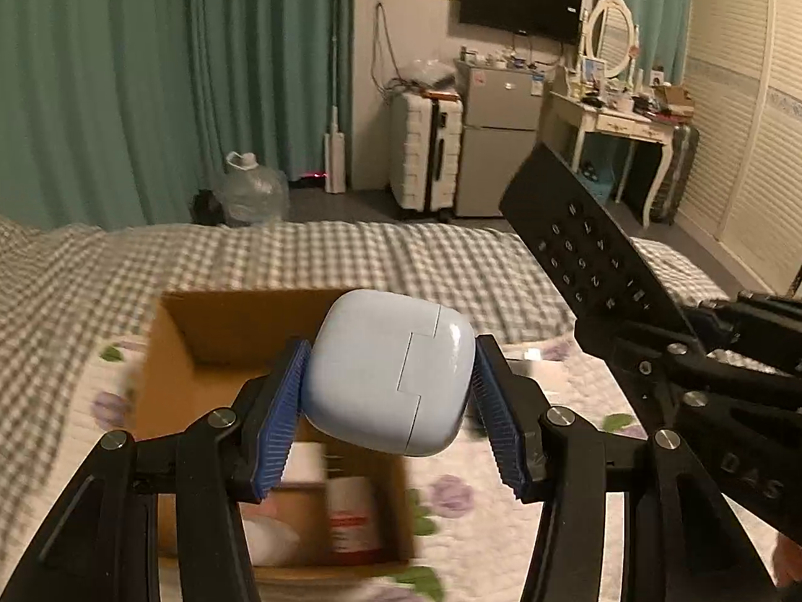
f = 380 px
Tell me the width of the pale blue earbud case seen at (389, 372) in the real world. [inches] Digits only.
1.8
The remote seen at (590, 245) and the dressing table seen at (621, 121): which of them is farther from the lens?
dressing table
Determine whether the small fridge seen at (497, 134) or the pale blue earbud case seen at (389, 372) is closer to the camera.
pale blue earbud case
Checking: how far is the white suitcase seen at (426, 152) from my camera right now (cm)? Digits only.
173.9
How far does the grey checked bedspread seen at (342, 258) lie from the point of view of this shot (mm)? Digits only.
484
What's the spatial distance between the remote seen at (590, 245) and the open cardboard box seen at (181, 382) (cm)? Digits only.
33.6
